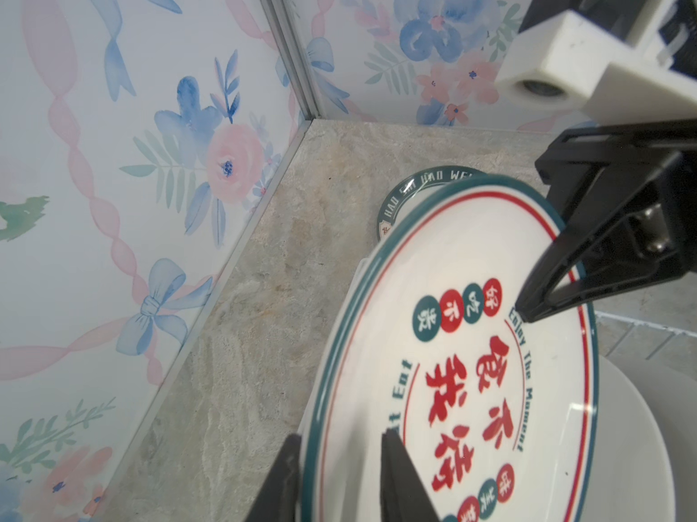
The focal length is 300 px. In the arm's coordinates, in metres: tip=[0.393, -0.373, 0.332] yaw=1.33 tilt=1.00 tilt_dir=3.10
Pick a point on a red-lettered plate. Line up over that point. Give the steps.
Red-lettered plate: at (481, 384)
Going straight down, the gripper lands at: (333, 451)
Error right in the picture ~ 0.056 m
Error up in the picture ~ 0.026 m
Picture right, in the arm's axes = (cos(yaw), sin(yaw)) = (cos(1.33), sin(1.33)) = (0.238, 0.971)
Picture up, in the arm's axes = (-sin(yaw), cos(yaw)) = (-0.971, 0.238)
Move = error right * picture right + error up * picture up = 0.056 * (0.238, 0.971) + 0.026 * (-0.971, 0.238) = (-0.012, 0.061) m
Target = tip + move = (0.393, -0.373) + (-0.012, 0.061) = (0.381, -0.312) m
Length of the move = sqrt((-0.012)**2 + 0.061**2) = 0.062 m
Lined up before the move (within 0.02 m)? 0.062 >= 0.02, so no
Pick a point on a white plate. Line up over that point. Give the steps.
White plate: at (628, 509)
Going straight down, the gripper lands at: (333, 451)
Error right in the picture ~ 0.142 m
Error up in the picture ~ -0.031 m
Picture right, in the arm's axes = (cos(yaw), sin(yaw)) = (cos(1.33), sin(1.33)) = (0.238, 0.971)
Picture up, in the arm's axes = (-sin(yaw), cos(yaw)) = (-0.971, 0.238)
Move = error right * picture right + error up * picture up = 0.142 * (0.238, 0.971) + (-0.031) * (-0.971, 0.238) = (0.064, 0.131) m
Target = tip + move = (0.393, -0.373) + (0.064, 0.131) = (0.457, -0.242) m
Length of the move = sqrt(0.064**2 + 0.131**2) = 0.146 m
Lined up before the move (within 0.02 m)? 0.146 >= 0.02, so no
